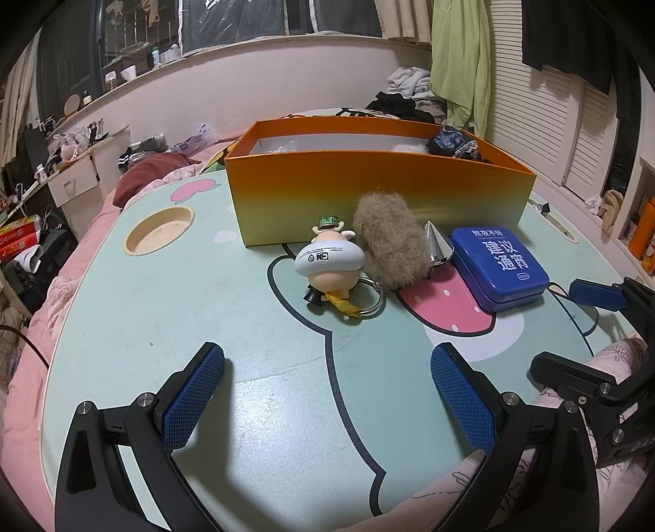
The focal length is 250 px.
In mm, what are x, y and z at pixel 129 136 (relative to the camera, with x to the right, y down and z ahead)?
(-1226, -854, 1040)

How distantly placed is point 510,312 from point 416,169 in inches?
4.70

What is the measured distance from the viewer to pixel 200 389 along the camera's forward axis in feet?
0.293

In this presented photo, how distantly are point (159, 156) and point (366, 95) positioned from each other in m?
1.239

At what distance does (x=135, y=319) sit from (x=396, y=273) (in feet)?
0.600

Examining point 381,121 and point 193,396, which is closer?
point 193,396

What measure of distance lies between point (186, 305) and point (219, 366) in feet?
0.215

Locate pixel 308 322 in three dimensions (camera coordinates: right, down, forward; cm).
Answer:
(-1.1, 2.9, 14.6)

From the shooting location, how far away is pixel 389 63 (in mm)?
1143

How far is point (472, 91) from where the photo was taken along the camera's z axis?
85.4 centimetres

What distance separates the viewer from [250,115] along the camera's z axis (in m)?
1.247

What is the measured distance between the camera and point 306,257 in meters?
0.128

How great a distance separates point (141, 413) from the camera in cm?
5.7

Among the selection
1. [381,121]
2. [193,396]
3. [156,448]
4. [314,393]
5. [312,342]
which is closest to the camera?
[156,448]

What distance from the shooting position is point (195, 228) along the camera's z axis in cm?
22.3

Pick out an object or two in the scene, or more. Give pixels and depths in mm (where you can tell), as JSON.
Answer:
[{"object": "blue tin", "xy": [499, 262], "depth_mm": 144}, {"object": "worktop", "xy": [163, 327], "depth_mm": 142}, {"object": "silver cone", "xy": [438, 246], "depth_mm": 158}, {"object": "furry brown ball", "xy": [389, 242], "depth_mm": 133}, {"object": "pig keychain", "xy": [331, 262], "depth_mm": 126}, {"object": "orange box", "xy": [368, 192]}]

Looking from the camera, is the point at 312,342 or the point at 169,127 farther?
the point at 169,127

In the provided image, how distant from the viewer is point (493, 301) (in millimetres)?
136
